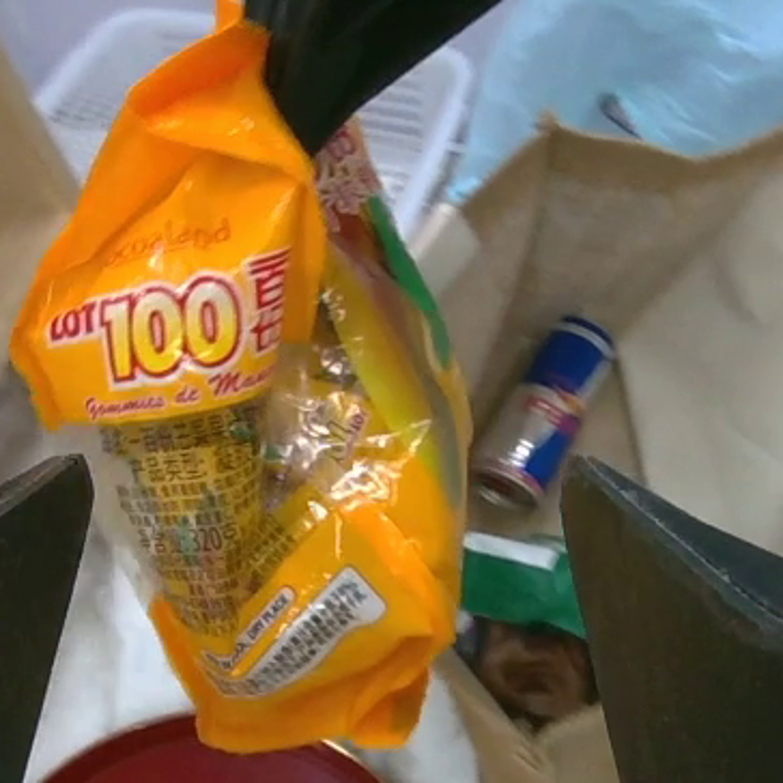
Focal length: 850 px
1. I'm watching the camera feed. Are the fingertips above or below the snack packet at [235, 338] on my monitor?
Below
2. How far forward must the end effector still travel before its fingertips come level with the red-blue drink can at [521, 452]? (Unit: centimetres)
22 cm
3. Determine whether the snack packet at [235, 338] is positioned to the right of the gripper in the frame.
No
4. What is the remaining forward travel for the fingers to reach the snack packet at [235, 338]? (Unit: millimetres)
24 mm
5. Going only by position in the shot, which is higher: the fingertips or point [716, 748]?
The fingertips
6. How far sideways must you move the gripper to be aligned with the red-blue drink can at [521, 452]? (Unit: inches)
4 in to the right
